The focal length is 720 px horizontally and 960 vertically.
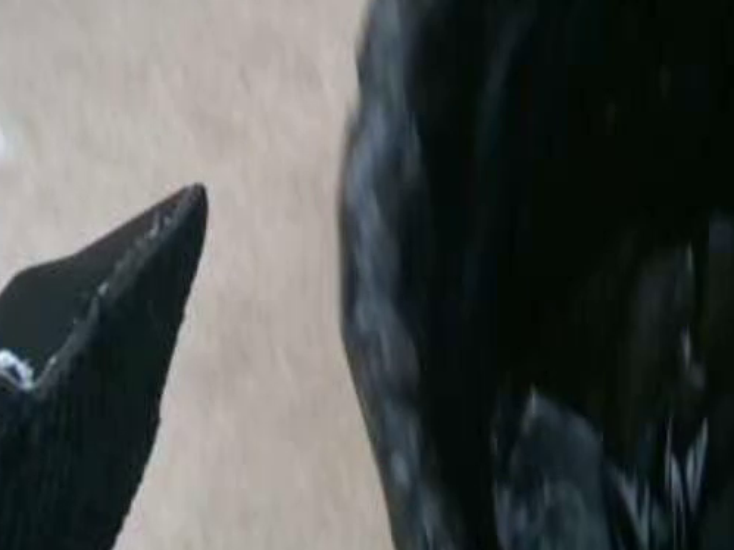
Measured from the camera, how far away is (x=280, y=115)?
44.4 centimetres

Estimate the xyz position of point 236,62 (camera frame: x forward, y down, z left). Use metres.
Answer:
(0.461, -0.099, 0.080)

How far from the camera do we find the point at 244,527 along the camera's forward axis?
1.167 ft

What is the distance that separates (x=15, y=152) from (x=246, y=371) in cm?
18.0

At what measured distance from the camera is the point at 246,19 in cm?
47.3

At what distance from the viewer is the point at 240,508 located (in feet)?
1.18

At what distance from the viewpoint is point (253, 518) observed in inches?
14.05

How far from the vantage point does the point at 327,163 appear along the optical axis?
42.8 cm

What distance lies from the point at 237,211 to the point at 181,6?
128 mm

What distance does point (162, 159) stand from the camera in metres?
0.44

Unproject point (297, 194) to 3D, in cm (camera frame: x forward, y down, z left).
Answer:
(42.2, -3.4, 3.8)

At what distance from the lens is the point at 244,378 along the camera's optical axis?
1.258 ft

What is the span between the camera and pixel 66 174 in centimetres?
43.6

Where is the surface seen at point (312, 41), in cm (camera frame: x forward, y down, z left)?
(46.3, -11.0, 3.3)
